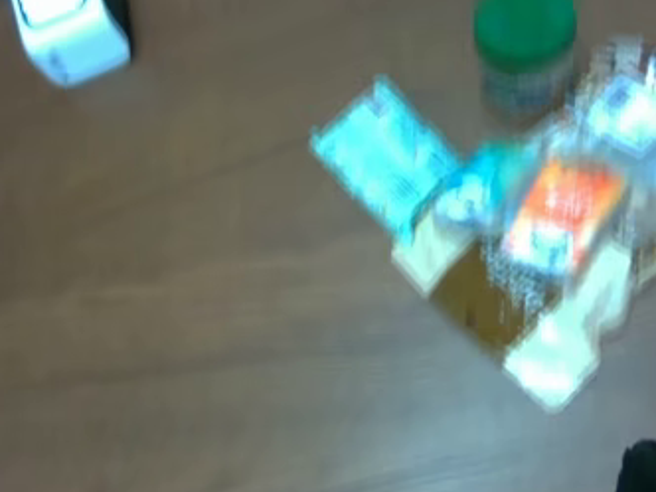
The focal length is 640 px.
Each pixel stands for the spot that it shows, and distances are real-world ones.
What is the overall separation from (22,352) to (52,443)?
8.7 cm

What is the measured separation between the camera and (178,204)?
0.551 meters

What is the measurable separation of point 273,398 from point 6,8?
0.554 metres

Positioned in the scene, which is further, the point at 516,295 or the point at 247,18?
the point at 247,18

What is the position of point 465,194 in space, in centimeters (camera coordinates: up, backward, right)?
(3.4, -42.2, 9.0)

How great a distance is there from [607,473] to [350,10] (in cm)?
41.4

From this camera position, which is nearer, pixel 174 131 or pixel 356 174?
pixel 356 174

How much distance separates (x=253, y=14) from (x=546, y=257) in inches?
14.48

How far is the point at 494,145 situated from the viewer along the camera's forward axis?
1.579ft

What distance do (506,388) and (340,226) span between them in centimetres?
17.0

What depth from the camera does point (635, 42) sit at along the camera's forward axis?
18.68 inches

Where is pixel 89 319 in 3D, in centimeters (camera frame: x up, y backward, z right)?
(-6.2, -54.1, -20.2)

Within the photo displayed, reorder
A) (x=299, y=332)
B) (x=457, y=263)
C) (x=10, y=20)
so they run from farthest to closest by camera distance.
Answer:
(x=10, y=20) → (x=299, y=332) → (x=457, y=263)

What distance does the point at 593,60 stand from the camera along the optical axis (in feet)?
1.572

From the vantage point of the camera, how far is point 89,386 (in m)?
0.520

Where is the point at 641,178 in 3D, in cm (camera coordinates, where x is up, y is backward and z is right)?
(4.3, -41.4, 20.2)

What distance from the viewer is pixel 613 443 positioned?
39.6cm

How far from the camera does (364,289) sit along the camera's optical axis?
0.476 metres

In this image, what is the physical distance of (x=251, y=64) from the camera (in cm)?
57.7

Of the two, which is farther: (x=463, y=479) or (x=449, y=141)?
(x=449, y=141)

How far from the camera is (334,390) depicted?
45.9cm

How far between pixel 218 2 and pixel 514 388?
0.443 metres

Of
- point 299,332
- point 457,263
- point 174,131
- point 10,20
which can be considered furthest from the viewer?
point 10,20
